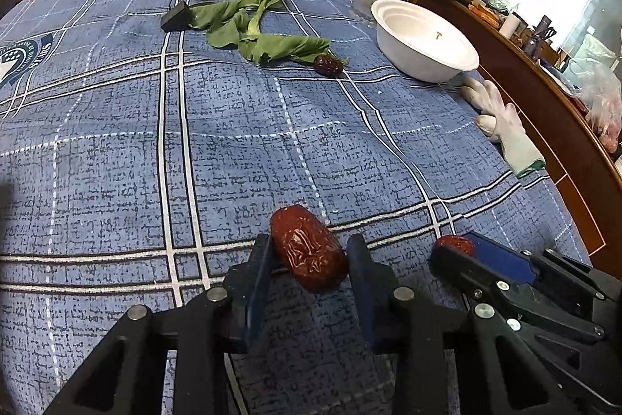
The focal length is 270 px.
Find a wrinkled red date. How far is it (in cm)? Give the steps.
Pixel: (305, 245)
Endpoints: (276, 210), (338, 286)
Apparent size = √((338 - 276)² + (286 - 210)²) = 98 px
Actual size ≈ 4.4 cm
Depth = focal length · actual size / apparent size = 270 · 4.4 / 98 = 12.1 cm
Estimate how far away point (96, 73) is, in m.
0.158
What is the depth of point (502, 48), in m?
0.531
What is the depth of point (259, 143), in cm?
16.5
